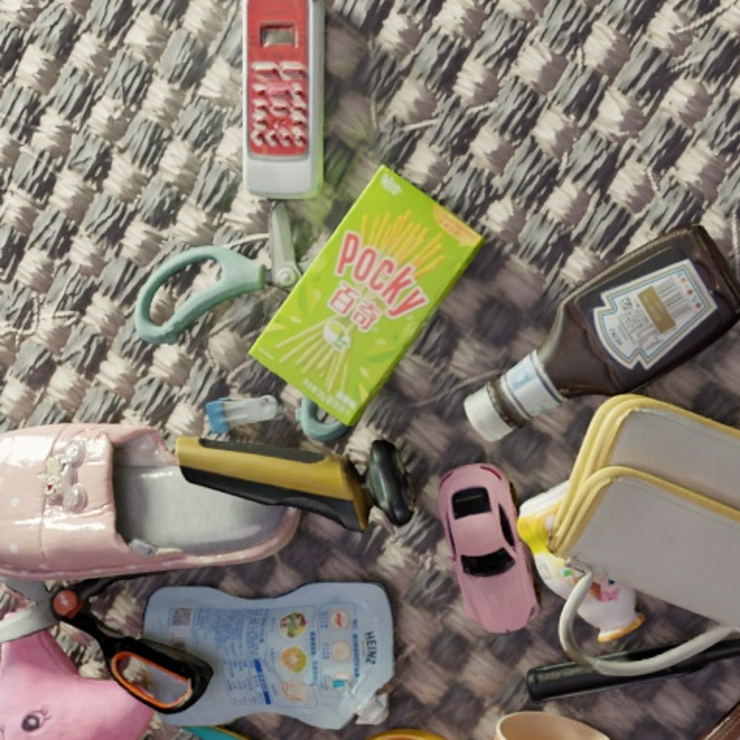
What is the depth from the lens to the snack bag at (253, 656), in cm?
104.6
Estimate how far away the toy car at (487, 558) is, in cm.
99.0
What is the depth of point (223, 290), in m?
0.98
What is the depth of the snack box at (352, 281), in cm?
96.0
